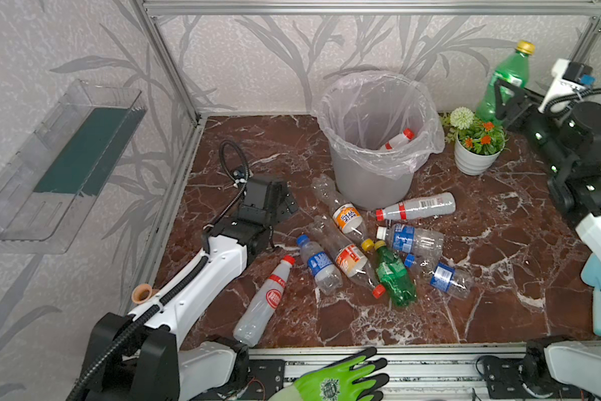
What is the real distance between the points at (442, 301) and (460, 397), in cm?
18.5
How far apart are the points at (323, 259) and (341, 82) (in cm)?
42.3
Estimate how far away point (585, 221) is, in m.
0.51
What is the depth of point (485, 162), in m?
1.03
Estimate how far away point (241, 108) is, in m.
1.25
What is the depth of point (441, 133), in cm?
87.2
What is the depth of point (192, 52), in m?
1.08
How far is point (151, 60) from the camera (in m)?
1.03
